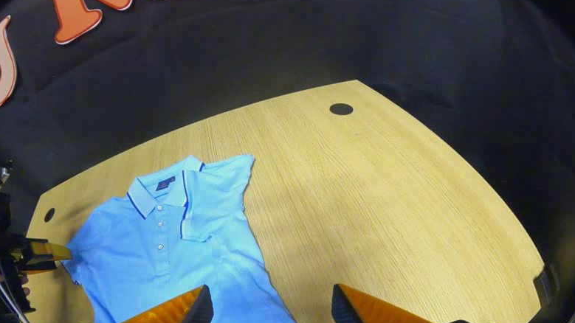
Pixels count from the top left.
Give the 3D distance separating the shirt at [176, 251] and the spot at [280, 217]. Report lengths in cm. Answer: 16.0 cm
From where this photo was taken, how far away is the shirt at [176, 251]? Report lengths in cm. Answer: 28.3 cm
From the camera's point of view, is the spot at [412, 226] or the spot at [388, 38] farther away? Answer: the spot at [388, 38]
